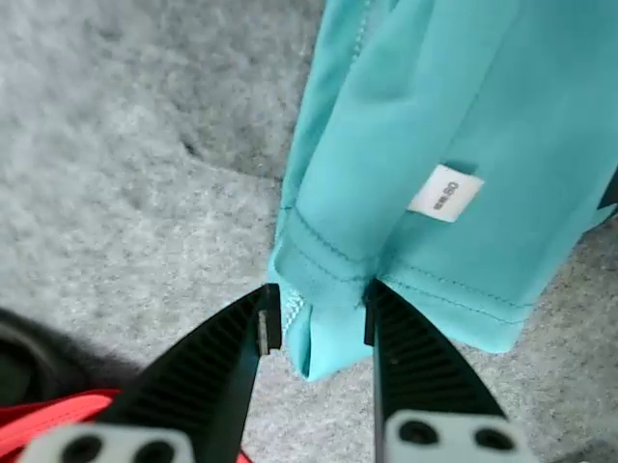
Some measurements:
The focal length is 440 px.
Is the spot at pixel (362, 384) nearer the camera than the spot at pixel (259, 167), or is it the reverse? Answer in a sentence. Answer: The spot at pixel (259, 167) is closest.
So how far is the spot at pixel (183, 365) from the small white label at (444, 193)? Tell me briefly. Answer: Straight line: 8.6 cm.
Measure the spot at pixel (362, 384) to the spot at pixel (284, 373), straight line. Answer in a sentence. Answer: My estimate is 3.7 cm.
